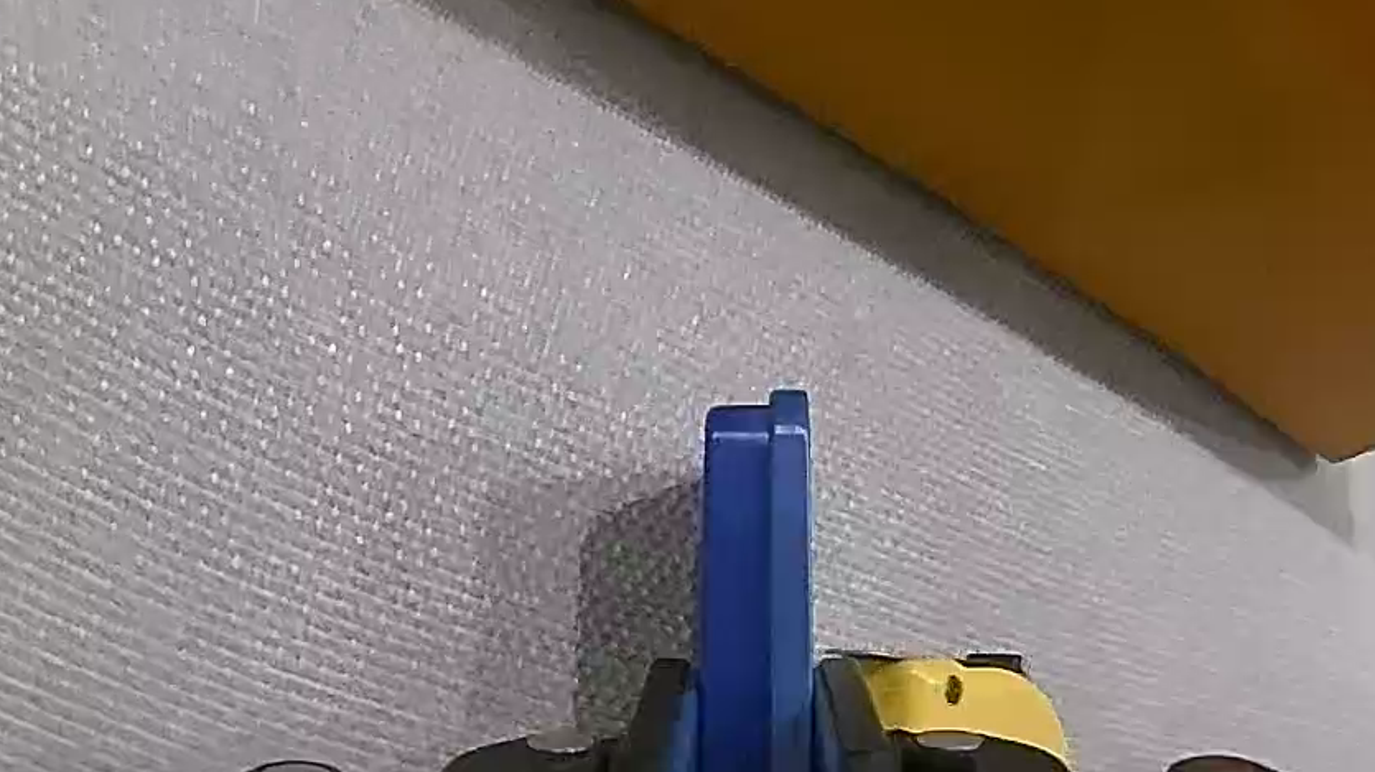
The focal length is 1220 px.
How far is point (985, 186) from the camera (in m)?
0.217
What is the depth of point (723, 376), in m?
0.181
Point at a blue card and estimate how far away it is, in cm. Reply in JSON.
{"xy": [758, 616], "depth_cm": 13.0}
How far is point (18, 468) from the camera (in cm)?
11.5
